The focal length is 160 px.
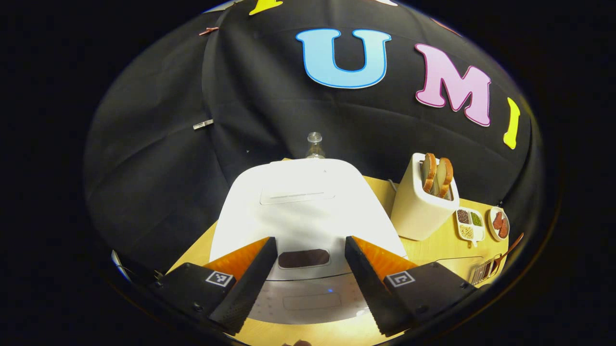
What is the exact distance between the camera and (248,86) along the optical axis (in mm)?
485

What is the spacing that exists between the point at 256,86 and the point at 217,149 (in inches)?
15.89

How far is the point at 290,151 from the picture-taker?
2.004ft

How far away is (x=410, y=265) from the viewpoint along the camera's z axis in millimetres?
78

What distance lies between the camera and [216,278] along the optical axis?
6.1cm

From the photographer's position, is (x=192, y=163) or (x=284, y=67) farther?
(x=192, y=163)

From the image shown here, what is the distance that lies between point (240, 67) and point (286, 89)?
0.819 ft

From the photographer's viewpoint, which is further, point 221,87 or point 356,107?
point 221,87

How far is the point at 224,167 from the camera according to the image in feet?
2.40

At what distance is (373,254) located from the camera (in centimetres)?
10.7

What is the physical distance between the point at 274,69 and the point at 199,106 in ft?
1.31

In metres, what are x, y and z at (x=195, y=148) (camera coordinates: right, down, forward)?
(-0.537, -0.152, 0.572)

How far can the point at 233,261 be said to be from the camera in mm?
96

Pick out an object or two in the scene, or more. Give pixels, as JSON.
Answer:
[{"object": "white rice cooker", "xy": [308, 211]}]

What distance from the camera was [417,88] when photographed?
0.31 m

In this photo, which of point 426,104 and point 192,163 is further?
point 192,163

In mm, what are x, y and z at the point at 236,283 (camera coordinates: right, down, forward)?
(-46, 77, 66)

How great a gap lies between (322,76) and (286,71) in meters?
0.14
